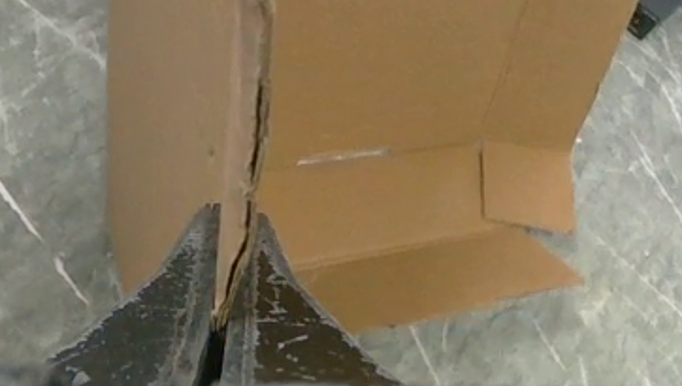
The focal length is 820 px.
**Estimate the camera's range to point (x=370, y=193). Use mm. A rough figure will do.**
463 millimetres

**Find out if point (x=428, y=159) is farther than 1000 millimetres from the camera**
no

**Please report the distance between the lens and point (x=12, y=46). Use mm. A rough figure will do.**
440 millimetres

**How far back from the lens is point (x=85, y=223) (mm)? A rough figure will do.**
398 millimetres

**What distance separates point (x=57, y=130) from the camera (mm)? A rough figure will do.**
421 millimetres

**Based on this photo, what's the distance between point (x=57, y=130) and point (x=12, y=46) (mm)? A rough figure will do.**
63 millimetres

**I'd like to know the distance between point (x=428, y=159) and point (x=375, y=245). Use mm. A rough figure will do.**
70 millimetres

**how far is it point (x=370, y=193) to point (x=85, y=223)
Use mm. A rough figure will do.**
158 millimetres

